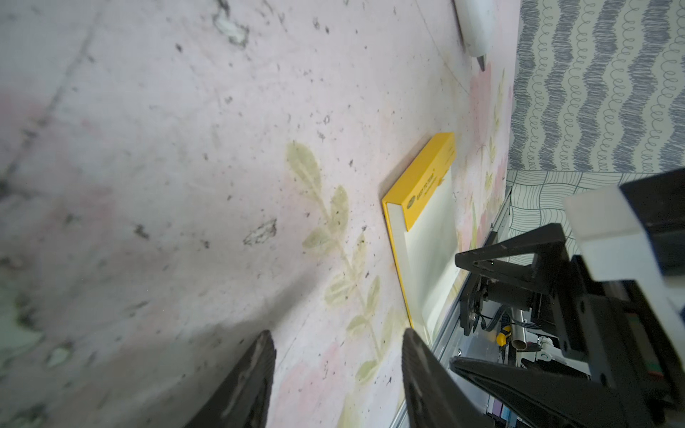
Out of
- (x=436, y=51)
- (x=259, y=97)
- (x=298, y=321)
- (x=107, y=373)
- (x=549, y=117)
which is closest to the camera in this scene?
(x=107, y=373)

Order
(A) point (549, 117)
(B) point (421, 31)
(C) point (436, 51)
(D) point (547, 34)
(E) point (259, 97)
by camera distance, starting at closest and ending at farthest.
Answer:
1. (E) point (259, 97)
2. (B) point (421, 31)
3. (C) point (436, 51)
4. (D) point (547, 34)
5. (A) point (549, 117)

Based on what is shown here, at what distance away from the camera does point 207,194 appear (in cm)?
7.4

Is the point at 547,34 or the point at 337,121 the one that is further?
the point at 547,34

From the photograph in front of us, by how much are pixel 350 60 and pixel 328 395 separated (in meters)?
0.163

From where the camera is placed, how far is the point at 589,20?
42.8 cm

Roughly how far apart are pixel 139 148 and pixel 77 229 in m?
0.022

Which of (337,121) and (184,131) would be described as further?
(337,121)

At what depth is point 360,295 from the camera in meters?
0.144

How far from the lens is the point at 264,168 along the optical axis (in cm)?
8.7

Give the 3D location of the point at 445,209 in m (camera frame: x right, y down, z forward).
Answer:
(0.092, 0.001, 0.202)

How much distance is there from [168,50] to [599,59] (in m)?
0.681

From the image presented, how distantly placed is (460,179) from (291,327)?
0.240m

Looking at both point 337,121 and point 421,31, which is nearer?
point 337,121

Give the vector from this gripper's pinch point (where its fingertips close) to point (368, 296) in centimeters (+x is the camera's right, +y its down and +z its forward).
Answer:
(1.9, 0.2, 5.5)

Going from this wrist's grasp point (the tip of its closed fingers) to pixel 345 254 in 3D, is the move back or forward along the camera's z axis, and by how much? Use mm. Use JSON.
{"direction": "forward", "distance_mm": 33}

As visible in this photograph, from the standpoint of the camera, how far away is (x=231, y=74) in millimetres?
75

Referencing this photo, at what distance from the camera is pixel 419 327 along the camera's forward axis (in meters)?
0.205

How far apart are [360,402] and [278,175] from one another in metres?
0.153

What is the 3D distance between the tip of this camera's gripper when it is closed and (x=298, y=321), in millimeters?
22

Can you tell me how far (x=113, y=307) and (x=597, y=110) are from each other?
0.716 metres

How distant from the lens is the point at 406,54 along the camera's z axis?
0.152m

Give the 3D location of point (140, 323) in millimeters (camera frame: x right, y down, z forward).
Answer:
(-53, 29, 65)

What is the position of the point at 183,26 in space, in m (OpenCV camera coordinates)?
(-0.041, -0.046, 0.064)

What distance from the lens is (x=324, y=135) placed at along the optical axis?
0.351ft

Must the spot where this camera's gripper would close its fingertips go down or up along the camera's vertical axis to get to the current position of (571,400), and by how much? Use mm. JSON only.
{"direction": "down", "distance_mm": 41}

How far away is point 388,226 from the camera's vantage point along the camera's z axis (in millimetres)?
156
